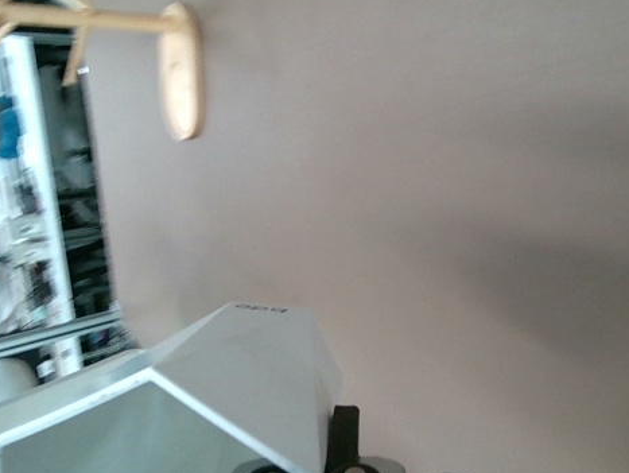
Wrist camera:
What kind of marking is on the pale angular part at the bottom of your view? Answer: Small dark lettering
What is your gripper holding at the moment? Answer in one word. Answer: Nothing
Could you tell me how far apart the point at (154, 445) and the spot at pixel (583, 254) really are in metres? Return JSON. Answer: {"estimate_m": 0.318}
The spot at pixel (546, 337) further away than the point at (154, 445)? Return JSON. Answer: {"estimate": true}
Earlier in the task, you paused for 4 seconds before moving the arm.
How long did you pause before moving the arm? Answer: 4 seconds
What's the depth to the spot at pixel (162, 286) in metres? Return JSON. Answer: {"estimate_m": 1.250}
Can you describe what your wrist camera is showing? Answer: A pale, angular gripper part sits at the bottom of a plain greyish surface, with a light wooden stand at the top left and a cluttered area along the left edge.
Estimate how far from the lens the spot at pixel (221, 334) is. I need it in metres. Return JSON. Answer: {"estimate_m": 0.185}
